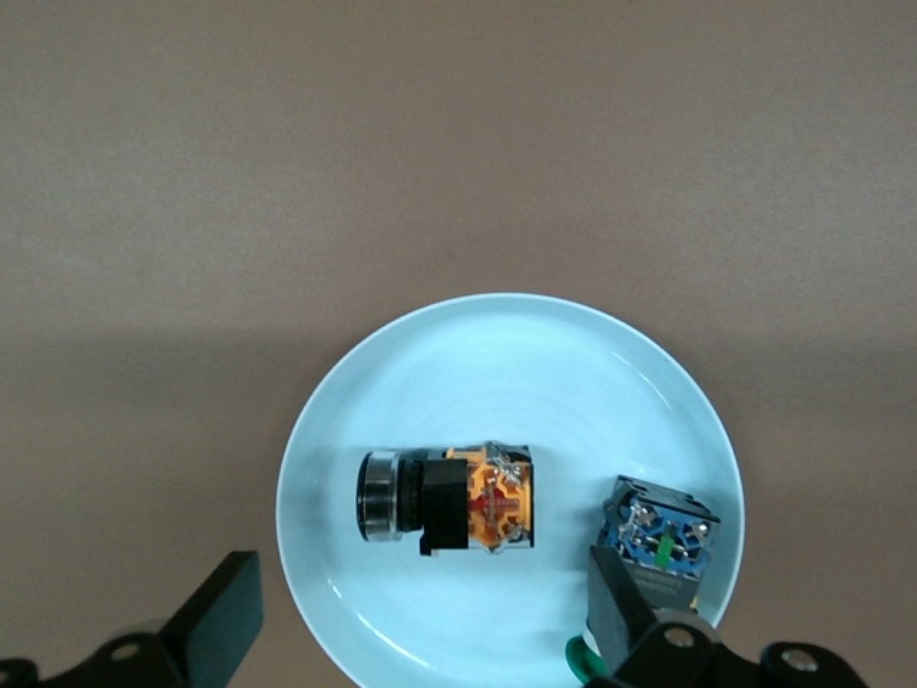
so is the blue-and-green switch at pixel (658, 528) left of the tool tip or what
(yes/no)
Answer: no
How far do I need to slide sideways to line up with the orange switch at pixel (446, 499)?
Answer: right 0.4 centimetres
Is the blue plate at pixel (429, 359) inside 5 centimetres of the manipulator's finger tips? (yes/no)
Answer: no
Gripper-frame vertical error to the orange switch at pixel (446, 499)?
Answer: up 0.4 centimetres
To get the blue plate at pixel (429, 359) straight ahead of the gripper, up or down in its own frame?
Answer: up
